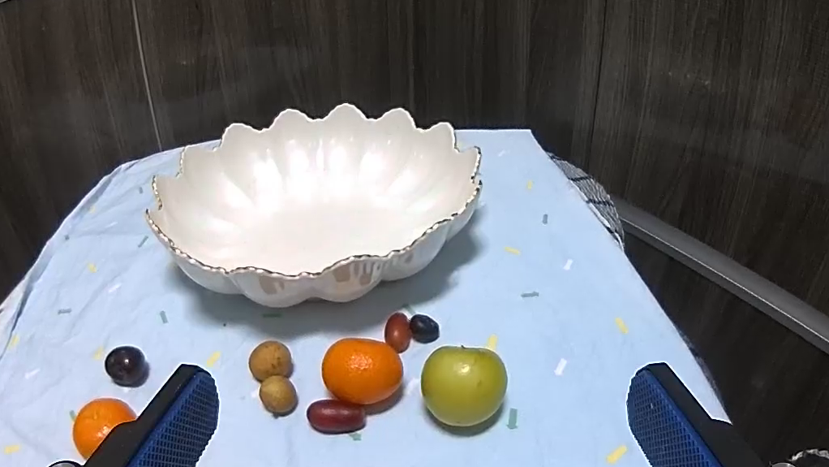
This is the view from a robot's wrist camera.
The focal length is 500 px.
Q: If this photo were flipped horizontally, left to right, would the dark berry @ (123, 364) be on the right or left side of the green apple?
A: right
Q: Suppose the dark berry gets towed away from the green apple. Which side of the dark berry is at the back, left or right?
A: right
